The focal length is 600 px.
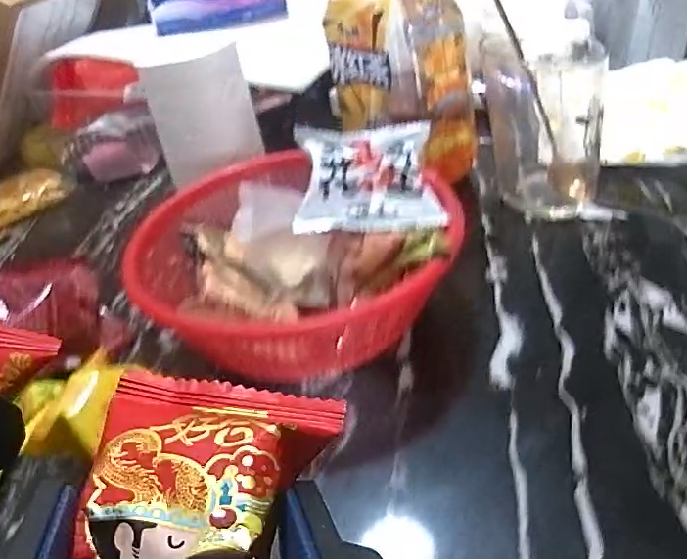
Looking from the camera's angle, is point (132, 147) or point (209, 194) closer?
point (209, 194)

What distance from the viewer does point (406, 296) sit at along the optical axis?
0.840 ft

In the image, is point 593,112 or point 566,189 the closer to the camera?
point 593,112

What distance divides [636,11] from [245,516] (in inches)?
26.85

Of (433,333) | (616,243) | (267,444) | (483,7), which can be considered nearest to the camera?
(267,444)

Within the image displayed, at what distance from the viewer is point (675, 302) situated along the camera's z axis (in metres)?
0.316

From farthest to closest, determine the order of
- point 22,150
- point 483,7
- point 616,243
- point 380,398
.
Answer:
point 22,150, point 483,7, point 616,243, point 380,398

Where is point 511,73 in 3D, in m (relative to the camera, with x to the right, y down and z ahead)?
(0.106, -0.122, 0.342)

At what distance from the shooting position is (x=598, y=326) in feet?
1.012

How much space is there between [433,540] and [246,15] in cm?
54.4

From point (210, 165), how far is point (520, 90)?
8.71 inches

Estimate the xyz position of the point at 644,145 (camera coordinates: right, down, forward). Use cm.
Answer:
(23.8, -10.5, 41.9)

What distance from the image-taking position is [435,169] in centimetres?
42.2

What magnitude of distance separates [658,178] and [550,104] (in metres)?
0.152

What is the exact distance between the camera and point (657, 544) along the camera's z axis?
204 millimetres

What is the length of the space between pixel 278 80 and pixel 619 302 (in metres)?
0.312

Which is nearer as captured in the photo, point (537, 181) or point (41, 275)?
point (41, 275)

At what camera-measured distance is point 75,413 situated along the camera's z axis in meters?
0.238

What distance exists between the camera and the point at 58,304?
31.1cm

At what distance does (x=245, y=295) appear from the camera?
0.303 metres

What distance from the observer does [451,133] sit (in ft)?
1.355

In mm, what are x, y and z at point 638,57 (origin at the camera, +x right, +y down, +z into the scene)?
(336, -241, 574)

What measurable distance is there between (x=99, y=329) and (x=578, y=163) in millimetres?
317
